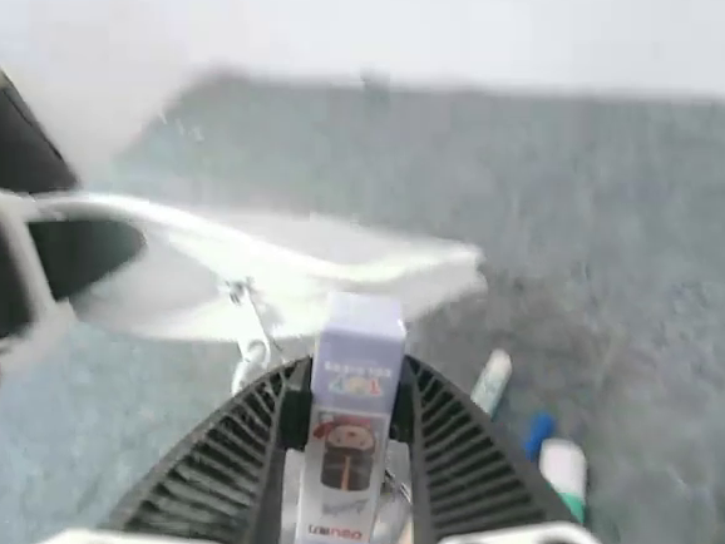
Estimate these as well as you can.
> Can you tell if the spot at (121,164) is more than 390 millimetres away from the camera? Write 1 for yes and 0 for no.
1
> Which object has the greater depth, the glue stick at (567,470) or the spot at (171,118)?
the spot at (171,118)
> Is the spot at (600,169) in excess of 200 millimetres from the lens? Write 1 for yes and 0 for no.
1
